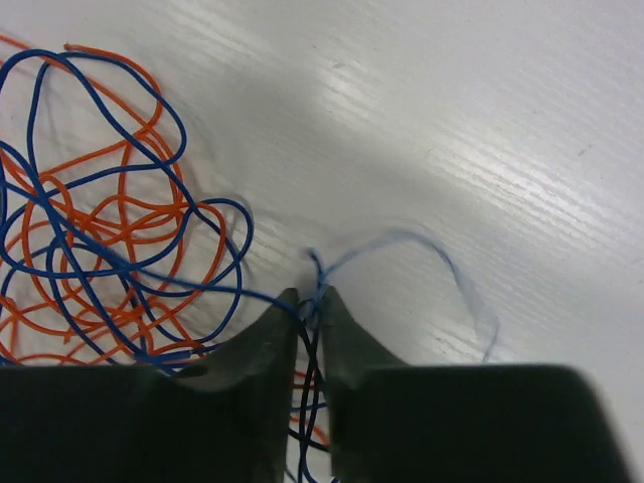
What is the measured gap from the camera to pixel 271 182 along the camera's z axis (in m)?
0.15

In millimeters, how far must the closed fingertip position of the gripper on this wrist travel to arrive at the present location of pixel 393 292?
32

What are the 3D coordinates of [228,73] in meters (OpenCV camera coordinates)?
(-0.034, -0.061, 0.141)

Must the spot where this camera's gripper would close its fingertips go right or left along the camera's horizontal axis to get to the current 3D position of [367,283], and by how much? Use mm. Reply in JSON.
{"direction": "right", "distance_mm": 22}

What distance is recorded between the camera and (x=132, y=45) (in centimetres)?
14.3

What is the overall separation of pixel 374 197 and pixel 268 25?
0.230ft

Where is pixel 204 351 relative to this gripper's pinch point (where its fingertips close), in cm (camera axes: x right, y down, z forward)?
(-4.3, 2.4, 1.1)

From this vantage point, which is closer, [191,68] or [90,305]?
[191,68]

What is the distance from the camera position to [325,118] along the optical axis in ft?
0.46

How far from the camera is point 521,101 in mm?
132

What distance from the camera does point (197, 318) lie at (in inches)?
6.34

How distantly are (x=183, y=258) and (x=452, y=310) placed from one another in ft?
0.35

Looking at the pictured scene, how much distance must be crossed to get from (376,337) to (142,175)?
0.361 ft

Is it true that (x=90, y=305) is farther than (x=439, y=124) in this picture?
Yes

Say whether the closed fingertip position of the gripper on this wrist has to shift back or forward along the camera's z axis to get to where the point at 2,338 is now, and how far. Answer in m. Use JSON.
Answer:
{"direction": "forward", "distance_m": 0.026}

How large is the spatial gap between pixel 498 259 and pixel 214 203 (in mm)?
107

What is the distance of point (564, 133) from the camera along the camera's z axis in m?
0.13

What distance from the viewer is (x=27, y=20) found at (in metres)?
0.14

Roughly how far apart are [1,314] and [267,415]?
0.536 feet

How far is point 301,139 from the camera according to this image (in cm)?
14.3

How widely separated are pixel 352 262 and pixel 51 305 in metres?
0.13

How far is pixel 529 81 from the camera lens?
0.427 feet

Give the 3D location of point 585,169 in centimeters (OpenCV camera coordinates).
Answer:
(8.9, -2.5, 13.4)

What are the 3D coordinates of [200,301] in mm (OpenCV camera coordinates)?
(-49, 23, 159)
